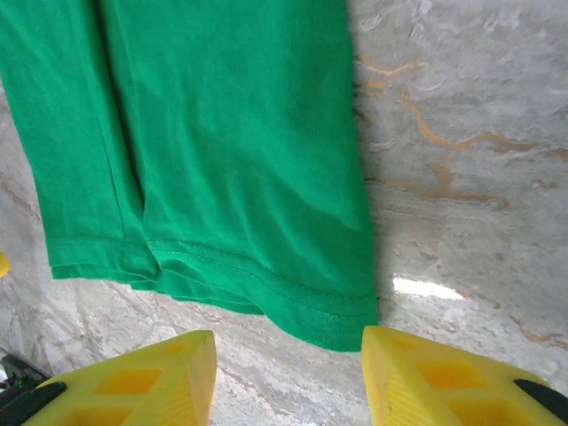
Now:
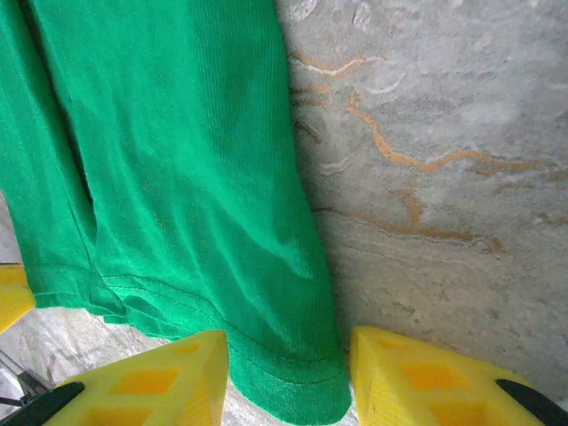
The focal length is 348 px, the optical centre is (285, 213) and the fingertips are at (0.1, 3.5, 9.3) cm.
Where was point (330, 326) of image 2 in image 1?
[371, 270]
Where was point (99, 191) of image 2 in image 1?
[155, 163]
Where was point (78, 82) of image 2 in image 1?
[145, 67]
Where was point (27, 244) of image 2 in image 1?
[51, 217]
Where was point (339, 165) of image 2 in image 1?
[386, 144]
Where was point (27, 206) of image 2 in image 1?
[57, 180]
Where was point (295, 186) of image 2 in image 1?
[355, 158]
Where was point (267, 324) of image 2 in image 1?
[317, 270]
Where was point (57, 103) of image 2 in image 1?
[113, 84]
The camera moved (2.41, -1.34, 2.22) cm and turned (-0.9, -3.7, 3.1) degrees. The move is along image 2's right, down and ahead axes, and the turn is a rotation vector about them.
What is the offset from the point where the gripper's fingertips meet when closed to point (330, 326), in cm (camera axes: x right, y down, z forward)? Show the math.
In image 1: (371, 270)
Lens distortion: small
With the camera's turn undone = (371, 270) rotated by (0.9, 3.7, -3.1) degrees = (398, 260)
Parallax in x = 398 - 330 = 68 px
Pixels from centre = 398 - 285 = 113 px
Depth = (focal length * move right - pixels from centre * move ahead) / parallax = (348 * 2.41 - 113 * 2.22) / 68 = (838.68 - 250.86) / 68 = 587.82 / 68 = 8.6 cm
Right of the camera = (x - centre x) * depth / focal length = (330 - 285) * 8.6 / 348 = 1.1 cm
Down from the camera = (y - centre y) * depth / focal length = (326 - 213) * 8.6 / 348 = 2.8 cm
Offset = (right, down, depth) - fingertips = (1.1, 2.8, 8.6) - (0.1, 3.5, 9.3) = (1.0, -0.7, -0.7) cm
Would the fingertips close on that exact spot? yes
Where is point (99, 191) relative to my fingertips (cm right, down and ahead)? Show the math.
In image 1: (155, 163)
Lens distortion: small
With the camera's turn undone = (155, 163) rotated by (0.9, 3.7, -3.1) degrees = (177, 165)
Parallax in x = 177 - 99 = 78 px
Pixels from centre = 177 - 285 = -108 px
Depth = (focal length * move right - pixels from centre * move ahead) / parallax = (348 * 2.41 - (-108) * 2.22) / 78 = (838.68 - (-239.76)) / 78 = 1078.44 / 78 = 13.8 cm
Right of the camera = (x - centre x) * depth / focal length = (99 - 285) * 13.8 / 348 = -7.4 cm
Down from the camera = (y - centre y) * depth / focal length = (191 - 213) * 13.8 / 348 = -0.9 cm
Offset = (right, down, depth) - fingertips = (-7.4, -0.9, 13.8) - (0.1, 3.5, 9.3) = (-7.5, -4.4, 4.5) cm
Would the fingertips close on that exact spot? no
